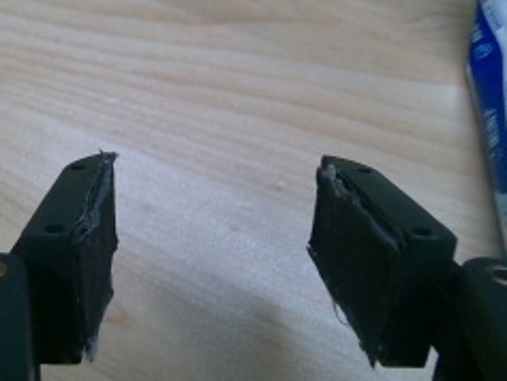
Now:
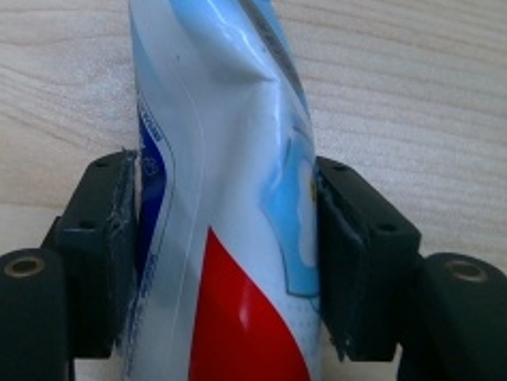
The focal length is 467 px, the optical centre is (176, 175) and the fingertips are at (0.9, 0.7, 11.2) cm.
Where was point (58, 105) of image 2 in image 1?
[396, 29]
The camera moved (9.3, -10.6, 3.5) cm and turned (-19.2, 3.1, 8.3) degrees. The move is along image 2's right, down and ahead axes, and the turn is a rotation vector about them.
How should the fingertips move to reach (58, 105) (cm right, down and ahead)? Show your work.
In image 1: (396, 29)
Lens distortion: small
Corrected for the turn = (396, 29) rotated by (19.2, -3.1, -8.3) degrees = (366, -201)
Disparity in x = 366 - 58 = 308 px
Pixels from centre = 366 - 176 = 190 px
Depth = (focal length · move right - pixels from centre · move ahead) / disparity = (467 · 9.3 - 190 · 3.5) / 308 = (4343.1 - 665) / 308 = 3678.1 / 308 = 11.9 cm
Right of the camera = (x - centre x) · depth / focal length = (58 - 176) · 11.9 / 467 = -3.0 cm
Down from the camera = (y - centre y) · depth / focal length = (105 - 175) · 11.9 / 467 = -1.8 cm
Offset = (right, down, depth) - fingertips = (-3.0, -1.8, 11.9) - (0.9, 0.7, 11.2) = (-3.9, -2.5, 0.7) cm
Between the fingers? no
